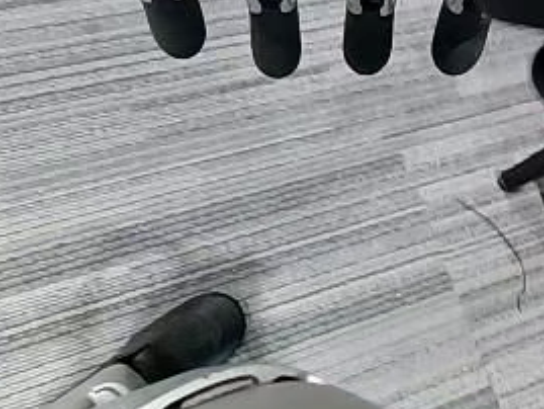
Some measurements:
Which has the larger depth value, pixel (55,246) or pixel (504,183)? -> pixel (504,183)
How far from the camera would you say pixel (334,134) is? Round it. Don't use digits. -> sixty-four centimetres
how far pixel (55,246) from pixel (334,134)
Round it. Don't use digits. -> twenty-eight centimetres
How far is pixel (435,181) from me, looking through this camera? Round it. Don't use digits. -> sixty-four centimetres
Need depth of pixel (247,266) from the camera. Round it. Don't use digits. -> fifty-eight centimetres
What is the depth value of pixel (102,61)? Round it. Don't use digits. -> sixty-two centimetres
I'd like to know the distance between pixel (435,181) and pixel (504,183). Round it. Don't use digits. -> eight centimetres
